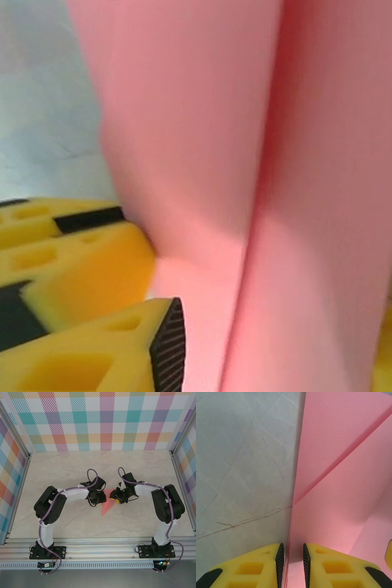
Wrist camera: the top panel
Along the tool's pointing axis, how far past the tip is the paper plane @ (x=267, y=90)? Approximately 1.4 cm
